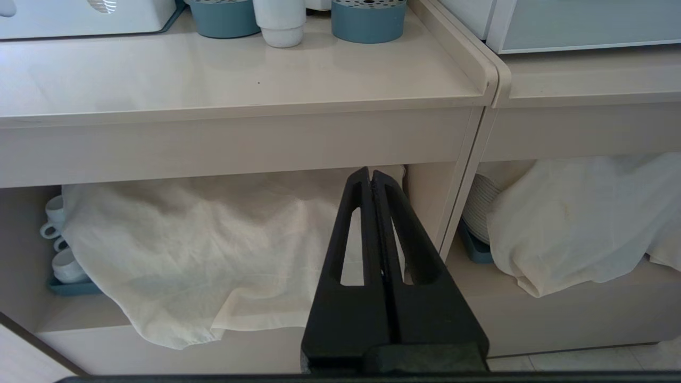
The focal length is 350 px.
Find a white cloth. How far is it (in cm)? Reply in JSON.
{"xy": [199, 249], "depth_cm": 69.2}
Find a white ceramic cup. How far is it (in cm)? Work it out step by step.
Pixel: (69, 273)
Edges: (57, 254), (75, 282)
Span in pixels = sqrt((75 - 57)^2 + (282 - 254)^2) = 33 px
True span ≈ 7.0 cm
Depth = focal length * true span / span in pixels = 350 * 7.0 / 33 = 74.2 cm
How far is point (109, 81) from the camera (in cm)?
43.7
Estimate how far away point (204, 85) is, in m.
0.43
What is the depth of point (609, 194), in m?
0.70
